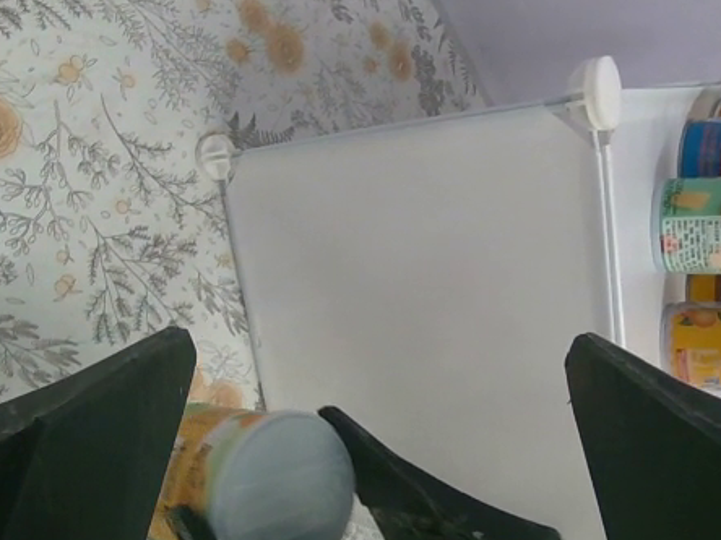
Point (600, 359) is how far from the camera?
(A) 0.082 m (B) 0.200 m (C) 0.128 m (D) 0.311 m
(C)
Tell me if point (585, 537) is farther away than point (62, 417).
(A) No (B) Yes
(B)
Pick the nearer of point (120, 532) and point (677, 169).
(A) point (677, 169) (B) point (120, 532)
(B)
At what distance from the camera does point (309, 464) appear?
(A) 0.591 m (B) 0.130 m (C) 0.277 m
(C)
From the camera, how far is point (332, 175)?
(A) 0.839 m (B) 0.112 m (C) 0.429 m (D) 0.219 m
(C)
